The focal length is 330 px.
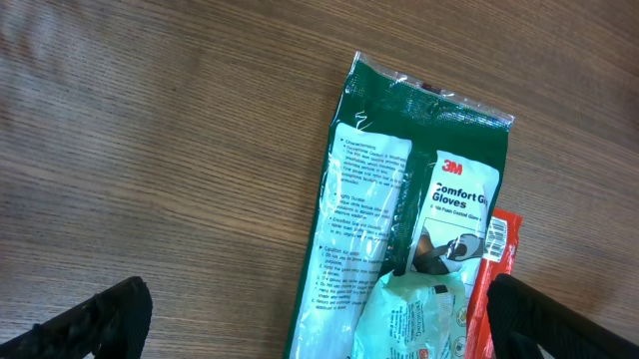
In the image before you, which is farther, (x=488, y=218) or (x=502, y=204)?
(x=502, y=204)

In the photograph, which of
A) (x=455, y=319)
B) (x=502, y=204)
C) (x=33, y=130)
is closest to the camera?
(x=33, y=130)

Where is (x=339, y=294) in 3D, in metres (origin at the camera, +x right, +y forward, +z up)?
(0.012, 0.199, -0.070)

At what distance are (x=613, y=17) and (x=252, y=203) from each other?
1.142ft

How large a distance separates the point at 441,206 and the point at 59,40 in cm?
24.7

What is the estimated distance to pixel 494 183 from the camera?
23.2 cm

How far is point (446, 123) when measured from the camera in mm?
222

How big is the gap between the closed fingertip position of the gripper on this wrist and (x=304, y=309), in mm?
109

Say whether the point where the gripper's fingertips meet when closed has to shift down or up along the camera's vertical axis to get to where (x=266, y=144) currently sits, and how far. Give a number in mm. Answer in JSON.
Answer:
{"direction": "up", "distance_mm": 57}

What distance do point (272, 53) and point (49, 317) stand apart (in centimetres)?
19.6

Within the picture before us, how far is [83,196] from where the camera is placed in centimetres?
17.7

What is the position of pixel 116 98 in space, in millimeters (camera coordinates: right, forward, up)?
(-115, 181, 46)

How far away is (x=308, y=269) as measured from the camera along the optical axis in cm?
19.6

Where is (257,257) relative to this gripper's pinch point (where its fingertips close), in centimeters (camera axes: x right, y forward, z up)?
(-3.9, 10.8, -1.5)

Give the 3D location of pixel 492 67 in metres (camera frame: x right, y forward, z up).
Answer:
(0.133, 0.249, 0.088)

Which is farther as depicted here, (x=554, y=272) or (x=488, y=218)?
(x=554, y=272)

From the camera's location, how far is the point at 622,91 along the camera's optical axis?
0.286 meters

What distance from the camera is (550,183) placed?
266mm

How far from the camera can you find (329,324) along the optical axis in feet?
0.643

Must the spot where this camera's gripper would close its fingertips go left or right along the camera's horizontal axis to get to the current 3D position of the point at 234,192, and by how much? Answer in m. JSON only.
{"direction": "left", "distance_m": 0.052}

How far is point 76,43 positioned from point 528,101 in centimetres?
31.3

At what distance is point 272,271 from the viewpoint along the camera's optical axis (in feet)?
0.674

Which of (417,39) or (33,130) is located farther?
(417,39)

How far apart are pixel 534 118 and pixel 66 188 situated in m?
0.329

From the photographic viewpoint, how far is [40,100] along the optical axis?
17.2 cm

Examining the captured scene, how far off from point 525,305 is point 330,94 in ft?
0.556

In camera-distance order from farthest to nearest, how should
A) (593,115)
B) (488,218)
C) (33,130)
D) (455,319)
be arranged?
(593,115), (488,218), (455,319), (33,130)
